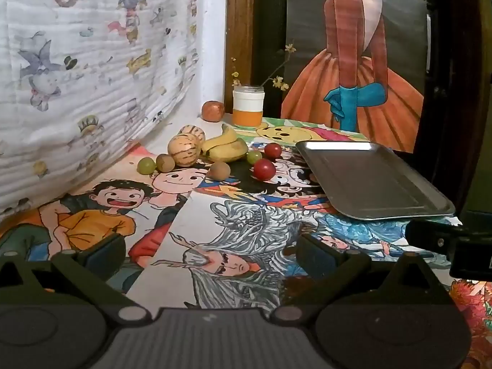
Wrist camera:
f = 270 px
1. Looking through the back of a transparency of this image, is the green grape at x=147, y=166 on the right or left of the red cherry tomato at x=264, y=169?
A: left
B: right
B
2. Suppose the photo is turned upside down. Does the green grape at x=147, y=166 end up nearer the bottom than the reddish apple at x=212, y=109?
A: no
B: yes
A
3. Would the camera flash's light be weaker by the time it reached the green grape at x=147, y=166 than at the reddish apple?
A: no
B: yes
A
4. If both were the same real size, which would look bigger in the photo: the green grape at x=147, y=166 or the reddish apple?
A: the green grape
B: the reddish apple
A
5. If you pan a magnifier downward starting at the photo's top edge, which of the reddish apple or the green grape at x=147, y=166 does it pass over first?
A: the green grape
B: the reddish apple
B
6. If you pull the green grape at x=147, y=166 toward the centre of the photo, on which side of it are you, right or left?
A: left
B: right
B
